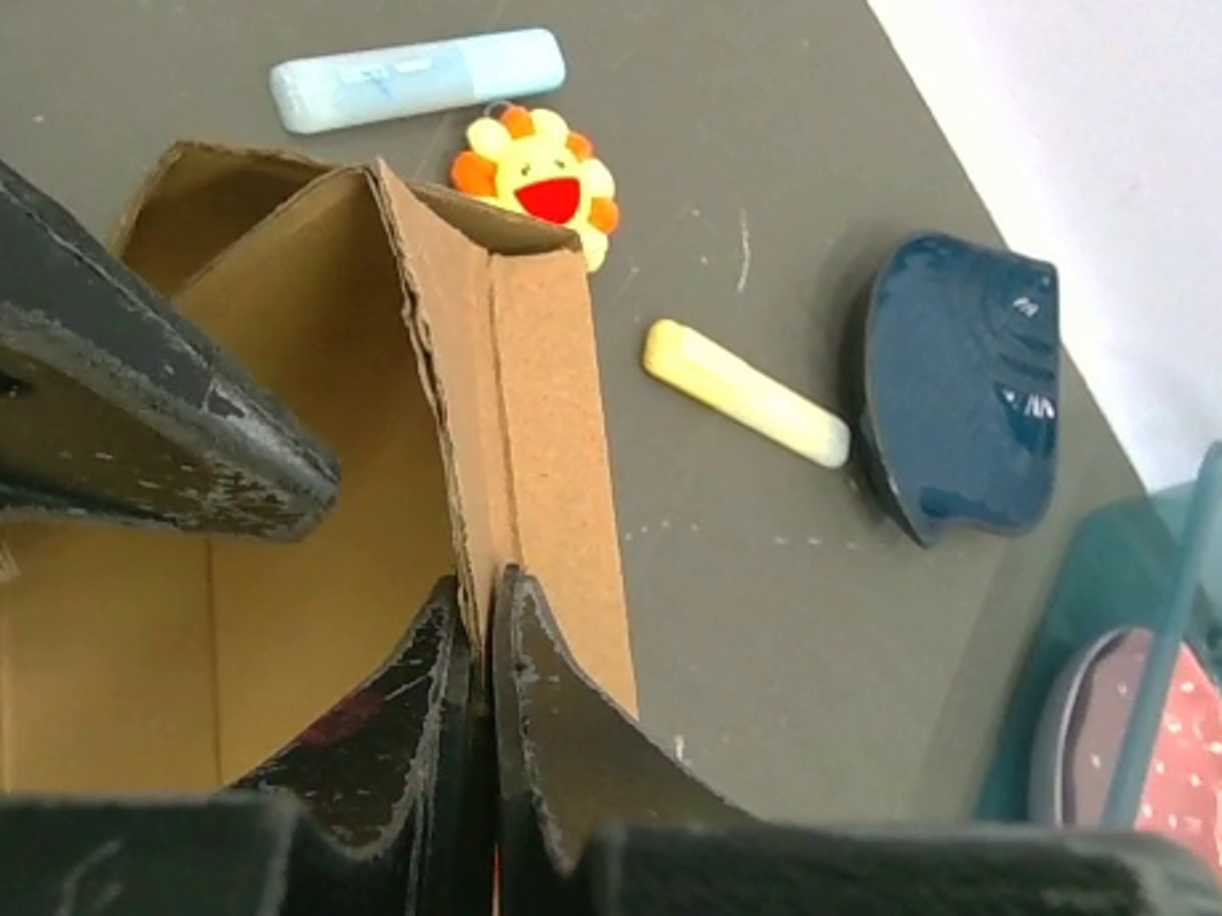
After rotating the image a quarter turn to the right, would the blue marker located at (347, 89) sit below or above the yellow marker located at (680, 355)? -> Above
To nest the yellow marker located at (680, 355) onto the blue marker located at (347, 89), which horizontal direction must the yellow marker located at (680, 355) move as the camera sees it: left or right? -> Left
